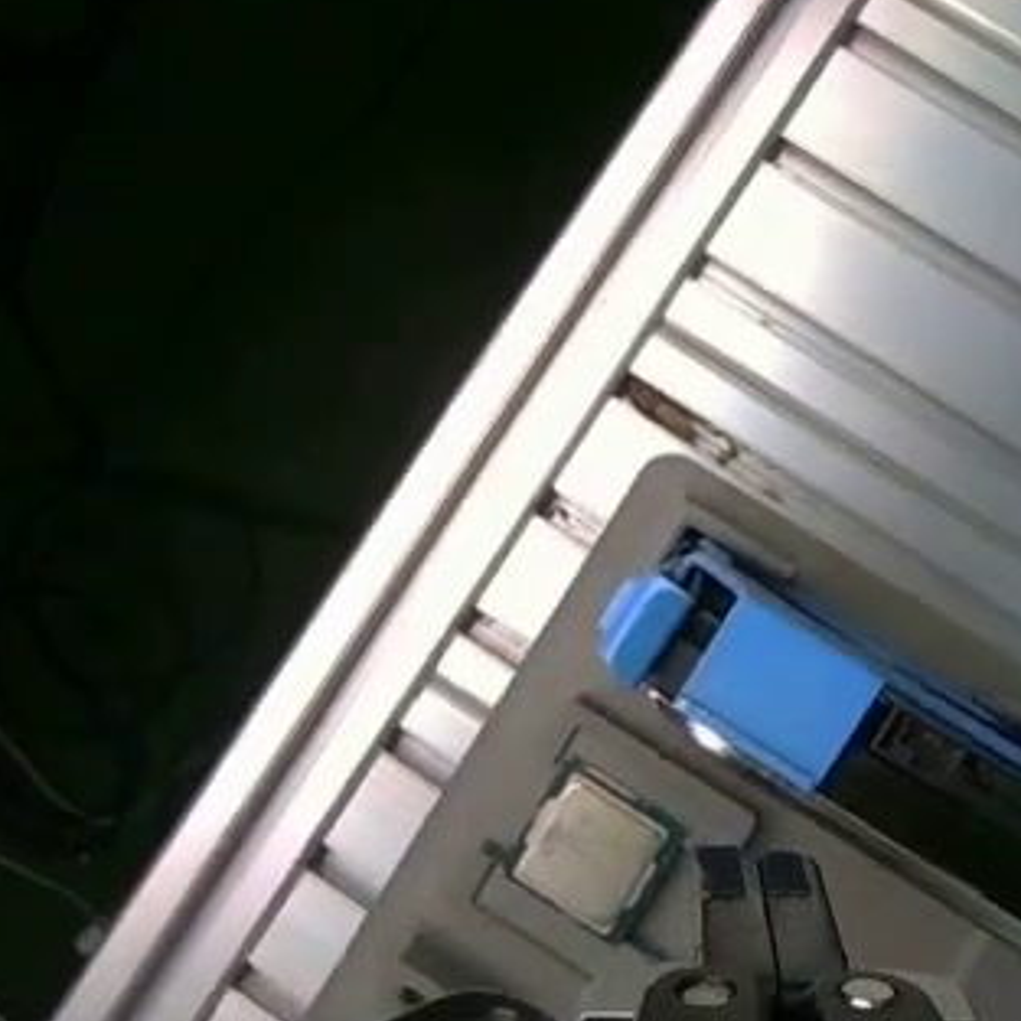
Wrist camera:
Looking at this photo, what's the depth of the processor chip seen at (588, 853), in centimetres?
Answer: 33.8
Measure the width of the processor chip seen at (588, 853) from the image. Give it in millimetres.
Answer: 35
